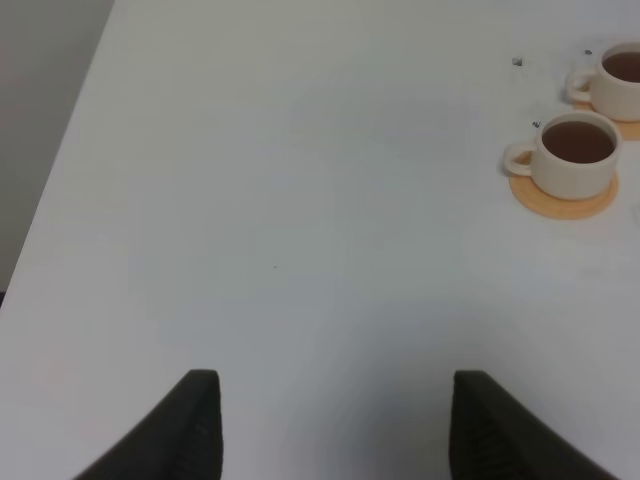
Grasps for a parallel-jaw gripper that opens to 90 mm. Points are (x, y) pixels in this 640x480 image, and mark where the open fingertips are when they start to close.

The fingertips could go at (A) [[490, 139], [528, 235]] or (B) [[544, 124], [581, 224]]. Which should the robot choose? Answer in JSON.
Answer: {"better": "B", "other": "slips"}

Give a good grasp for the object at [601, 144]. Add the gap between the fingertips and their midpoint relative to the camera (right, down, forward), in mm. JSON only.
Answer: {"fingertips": [[503, 184], [627, 160]], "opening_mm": 81, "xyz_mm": [157, -46, 401]}

